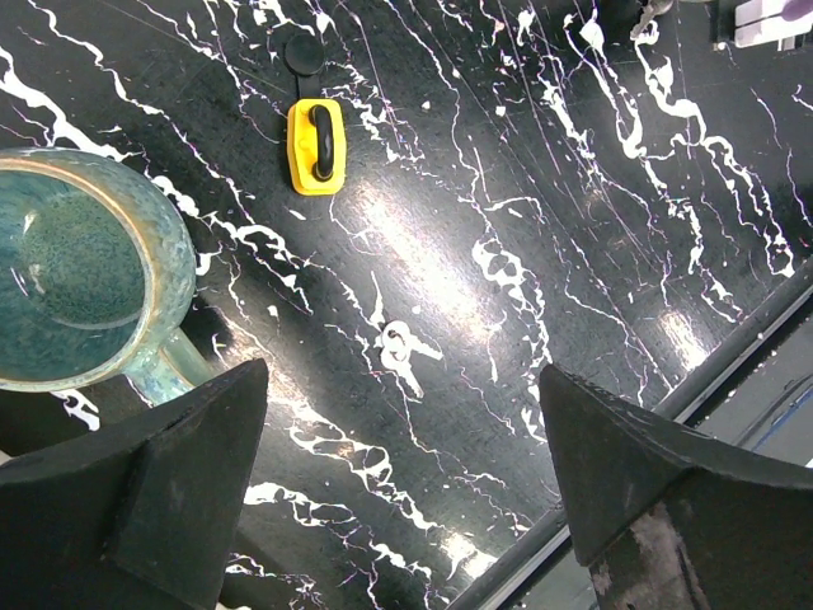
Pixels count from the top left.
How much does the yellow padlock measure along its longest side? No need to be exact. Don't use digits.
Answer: Two inches
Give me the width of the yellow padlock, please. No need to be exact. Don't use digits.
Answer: One inch
